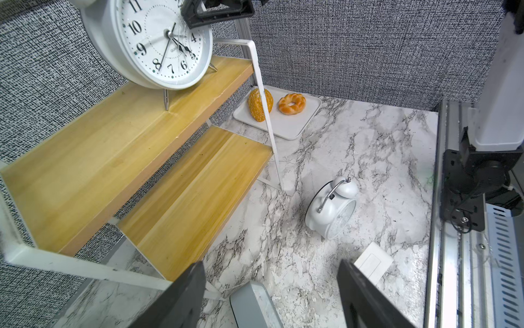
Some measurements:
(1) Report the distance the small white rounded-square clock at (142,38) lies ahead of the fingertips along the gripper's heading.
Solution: About 0.163 metres.
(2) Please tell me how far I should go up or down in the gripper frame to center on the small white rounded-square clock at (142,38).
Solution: The gripper should go 0.114 metres up.
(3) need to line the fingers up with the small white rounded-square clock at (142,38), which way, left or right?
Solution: From what I can see, left.
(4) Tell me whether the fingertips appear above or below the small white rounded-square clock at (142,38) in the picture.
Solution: The fingertips appear below the small white rounded-square clock at (142,38) in the picture.
